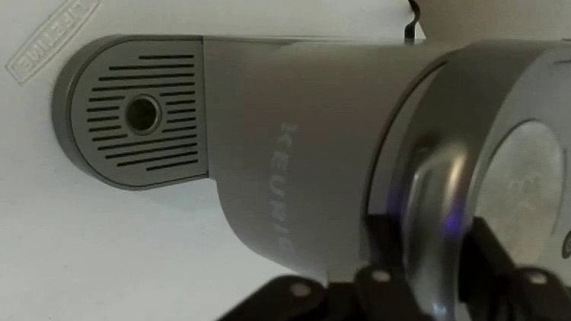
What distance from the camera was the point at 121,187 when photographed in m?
0.416

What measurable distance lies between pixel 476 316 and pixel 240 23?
15.27 inches

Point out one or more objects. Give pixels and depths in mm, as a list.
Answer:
- shiny silver lid handle (439, 192): 153 mm

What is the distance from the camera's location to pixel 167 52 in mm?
421

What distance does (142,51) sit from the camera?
41.1cm

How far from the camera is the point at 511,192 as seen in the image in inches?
7.05

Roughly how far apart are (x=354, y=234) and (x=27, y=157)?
298 millimetres

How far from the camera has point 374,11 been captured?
0.579m

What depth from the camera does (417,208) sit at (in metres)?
0.155

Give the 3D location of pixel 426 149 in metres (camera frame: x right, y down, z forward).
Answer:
(0.041, -0.003, 0.159)

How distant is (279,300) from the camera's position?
0.376 ft

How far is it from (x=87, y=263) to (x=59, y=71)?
14.4 centimetres

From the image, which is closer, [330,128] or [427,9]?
[330,128]

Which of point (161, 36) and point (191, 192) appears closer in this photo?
point (161, 36)

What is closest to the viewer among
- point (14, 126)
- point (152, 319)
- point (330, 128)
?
point (330, 128)

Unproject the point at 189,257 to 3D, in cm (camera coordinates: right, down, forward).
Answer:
(-8.3, 8.6, 49.4)

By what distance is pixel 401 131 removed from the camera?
16.7cm

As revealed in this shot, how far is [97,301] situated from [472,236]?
14.36 inches
